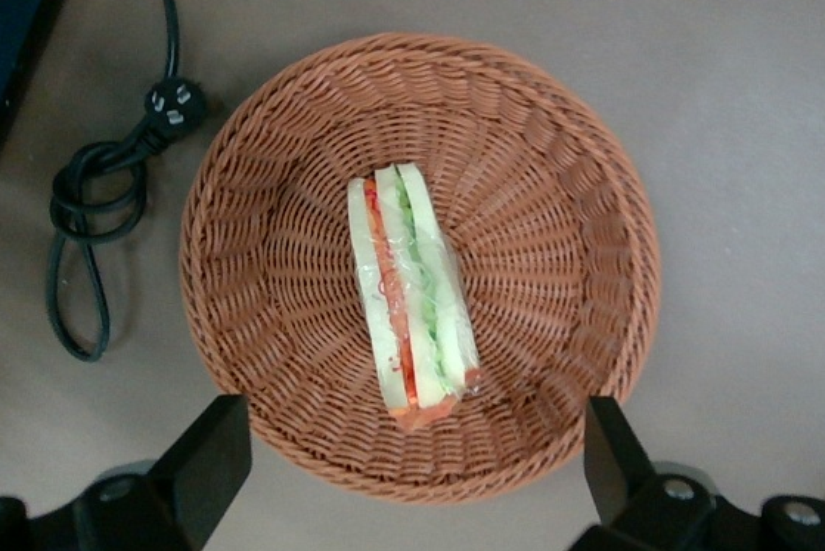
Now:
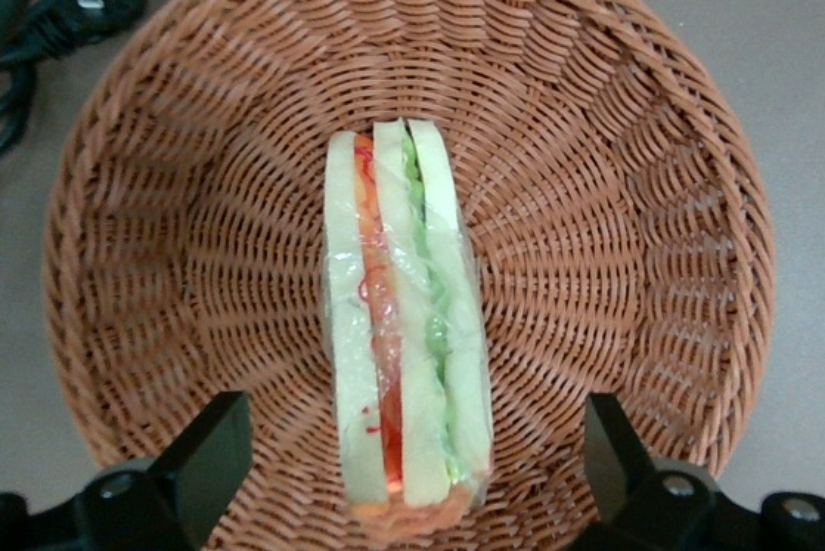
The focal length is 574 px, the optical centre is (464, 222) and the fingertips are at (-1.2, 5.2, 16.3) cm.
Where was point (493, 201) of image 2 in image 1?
[465, 209]
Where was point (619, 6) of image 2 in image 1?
[525, 73]
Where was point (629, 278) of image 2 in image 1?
[571, 246]
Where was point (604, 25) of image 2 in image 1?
[515, 87]
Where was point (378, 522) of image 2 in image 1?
[406, 419]
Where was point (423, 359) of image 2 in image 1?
[421, 325]
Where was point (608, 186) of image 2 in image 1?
[546, 184]
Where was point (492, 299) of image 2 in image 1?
[476, 274]
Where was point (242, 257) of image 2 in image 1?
[304, 270]
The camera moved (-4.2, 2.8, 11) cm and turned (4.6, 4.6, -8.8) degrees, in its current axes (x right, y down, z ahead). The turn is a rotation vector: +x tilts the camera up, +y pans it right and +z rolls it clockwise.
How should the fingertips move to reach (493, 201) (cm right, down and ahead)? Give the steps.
Same point in image 1: (465, 209)
Lens distortion: small
Corrected for the turn = (465, 209) rotated by (-4.6, -4.6, 8.8) degrees = (417, 252)
Parallax in x = 417 - 493 = -76 px
Pixels from centre = 417 - 464 = -47 px
Depth = (focal length · move right - pixels from centre · move ahead) / parallax = (574 · (-4.2) - (-47) · 11) / (-76) = (-2410.8 - (-517)) / (-76) = -1893.8 / (-76) = 24.9 cm
Right of the camera = (x - centre x) · depth / focal length = (493 - 464) · 24.9 / 574 = 1.3 cm
Down from the camera = (y - centre y) · depth / focal length = (201 - 222) · 24.9 / 574 = -0.9 cm
Offset = (right, down, depth) - fingertips = (1.3, -0.9, 24.9) - (-1.2, 5.2, 16.3) = (2.5, -6.1, 8.6) cm
Is that point where the fingertips would close? no
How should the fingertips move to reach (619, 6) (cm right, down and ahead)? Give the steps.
Same point in image 1: (525, 73)
Lens distortion: small
Corrected for the turn = (525, 73) rotated by (-4.6, -4.6, 8.8) degrees = (496, 129)
Parallax in x = 496 - 619 = -123 px
Pixels from centre = 496 - 464 = 32 px
Depth = (focal length · move right - pixels from centre · move ahead) / parallax = (574 · (-4.2) - 32 · 11) / (-123) = (-2410.8 - 352) / (-123) = -2762.8 / (-123) = 22.5 cm
Right of the camera = (x - centre x) · depth / focal length = (619 - 464) · 22.5 / 574 = 6.1 cm
Down from the camera = (y - centre y) · depth / focal length = (6 - 222) · 22.5 / 574 = -8.5 cm
Offset = (right, down, depth) - fingertips = (6.1, -8.5, 22.5) - (-1.2, 5.2, 16.3) = (7.3, -13.7, 6.2) cm
Is that point where the fingertips would close? no
